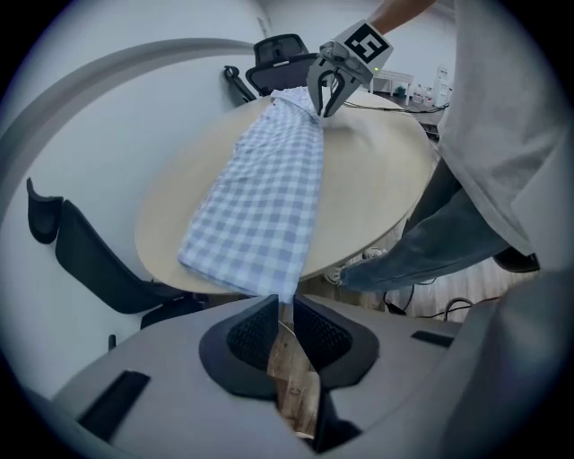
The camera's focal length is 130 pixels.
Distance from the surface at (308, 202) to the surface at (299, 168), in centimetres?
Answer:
Estimated: 6.4 cm.
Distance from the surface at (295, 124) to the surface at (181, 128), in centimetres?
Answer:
Estimated: 107.2 cm.
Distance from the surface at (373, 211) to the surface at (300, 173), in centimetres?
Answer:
Estimated: 10.7 cm.
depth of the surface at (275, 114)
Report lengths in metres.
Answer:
Estimated at 0.331 m.
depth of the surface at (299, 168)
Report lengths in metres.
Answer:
Estimated at 0.185 m.
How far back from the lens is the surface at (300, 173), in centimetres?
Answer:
About 18.0 cm.
